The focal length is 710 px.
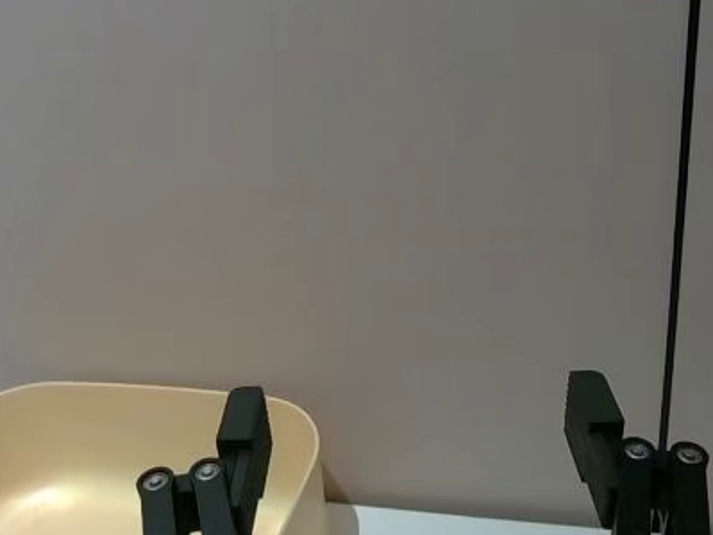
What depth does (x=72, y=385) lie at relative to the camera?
46.5cm

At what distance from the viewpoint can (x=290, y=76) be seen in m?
0.343

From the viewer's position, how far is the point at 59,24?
362 millimetres

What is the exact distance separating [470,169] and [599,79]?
0.073 m

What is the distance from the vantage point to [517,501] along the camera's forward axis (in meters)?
0.430

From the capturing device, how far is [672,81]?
29.9 centimetres

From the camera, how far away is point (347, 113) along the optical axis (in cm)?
34.4

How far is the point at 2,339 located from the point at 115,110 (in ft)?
0.641

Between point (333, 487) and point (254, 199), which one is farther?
point (333, 487)

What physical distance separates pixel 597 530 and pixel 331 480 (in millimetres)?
169

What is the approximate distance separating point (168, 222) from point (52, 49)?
0.107m

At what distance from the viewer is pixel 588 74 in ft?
1.004

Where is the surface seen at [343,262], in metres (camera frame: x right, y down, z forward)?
(-0.006, -0.003, 0.383)

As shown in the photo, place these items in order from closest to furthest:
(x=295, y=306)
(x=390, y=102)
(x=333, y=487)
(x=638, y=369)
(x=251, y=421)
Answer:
(x=251, y=421) < (x=390, y=102) < (x=638, y=369) < (x=295, y=306) < (x=333, y=487)

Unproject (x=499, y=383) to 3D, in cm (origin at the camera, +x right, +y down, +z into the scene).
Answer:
(8.1, 6.5, 39.4)

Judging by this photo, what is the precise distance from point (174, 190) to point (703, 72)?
0.272 meters

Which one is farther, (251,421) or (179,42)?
(179,42)

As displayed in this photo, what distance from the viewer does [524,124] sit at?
32.4cm

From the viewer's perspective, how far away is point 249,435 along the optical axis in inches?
6.34

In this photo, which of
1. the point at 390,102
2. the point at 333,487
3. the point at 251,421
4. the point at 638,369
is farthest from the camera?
the point at 333,487

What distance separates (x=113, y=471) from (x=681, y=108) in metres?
0.411

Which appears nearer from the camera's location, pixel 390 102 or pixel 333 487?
pixel 390 102

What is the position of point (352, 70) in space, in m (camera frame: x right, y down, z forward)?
(-0.001, -0.094, 0.334)
